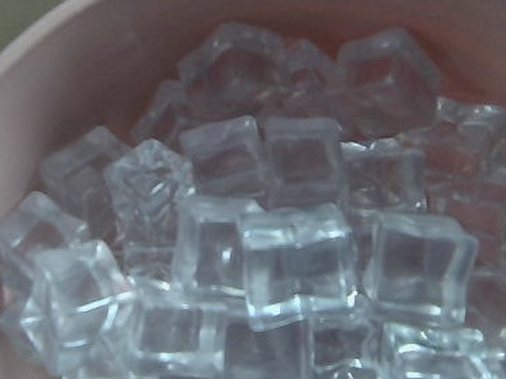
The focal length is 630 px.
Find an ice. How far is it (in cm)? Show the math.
Location: (299, 251)
Edge pixels: (244, 272), (355, 259)
Span in the image = √((355 − 244)² + (272 − 259)²) = 112 px
Real span ≈ 2.7 cm
Depth = focal length × real span / span in the image = 630 × 2.7 / 112 = 15.2 cm
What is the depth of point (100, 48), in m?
0.153
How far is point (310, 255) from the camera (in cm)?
14.5
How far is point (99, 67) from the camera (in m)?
0.162
